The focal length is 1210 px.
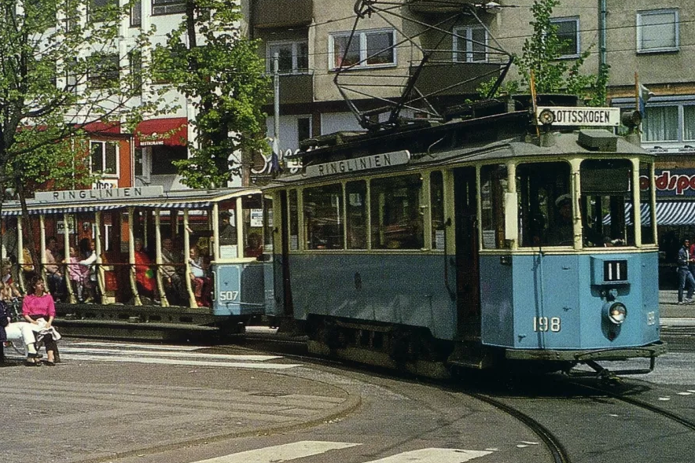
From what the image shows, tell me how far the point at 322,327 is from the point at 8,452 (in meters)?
8.21

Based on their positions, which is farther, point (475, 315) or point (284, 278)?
point (284, 278)

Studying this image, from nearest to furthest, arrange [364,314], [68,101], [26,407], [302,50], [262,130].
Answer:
[26,407] → [364,314] → [68,101] → [262,130] → [302,50]

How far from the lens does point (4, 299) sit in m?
18.7

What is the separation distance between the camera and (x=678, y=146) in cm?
3550

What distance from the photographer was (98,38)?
20.4m

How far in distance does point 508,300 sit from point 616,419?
2.06 meters

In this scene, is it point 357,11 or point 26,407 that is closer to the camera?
point 26,407

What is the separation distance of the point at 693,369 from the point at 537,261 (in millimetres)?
3707

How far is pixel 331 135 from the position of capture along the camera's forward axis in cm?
1720

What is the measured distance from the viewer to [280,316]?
18.9 metres

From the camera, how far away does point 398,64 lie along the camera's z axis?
126 ft

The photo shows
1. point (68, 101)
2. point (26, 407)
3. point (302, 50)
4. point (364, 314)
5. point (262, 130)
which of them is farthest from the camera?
point (302, 50)

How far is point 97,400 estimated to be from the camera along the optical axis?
13.4 metres

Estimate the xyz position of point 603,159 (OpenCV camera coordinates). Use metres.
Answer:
(2.78, -0.79, 13.18)

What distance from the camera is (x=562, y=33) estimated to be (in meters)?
36.7

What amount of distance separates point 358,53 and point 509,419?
28139 mm

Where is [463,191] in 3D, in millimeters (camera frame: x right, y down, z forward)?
(1341, -464, 14031)

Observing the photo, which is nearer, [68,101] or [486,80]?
[68,101]

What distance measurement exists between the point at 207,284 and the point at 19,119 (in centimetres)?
425

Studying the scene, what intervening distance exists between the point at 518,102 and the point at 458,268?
6.65 ft

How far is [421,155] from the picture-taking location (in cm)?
1476

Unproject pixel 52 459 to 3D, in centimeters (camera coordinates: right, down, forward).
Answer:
(-233, 180, 959)
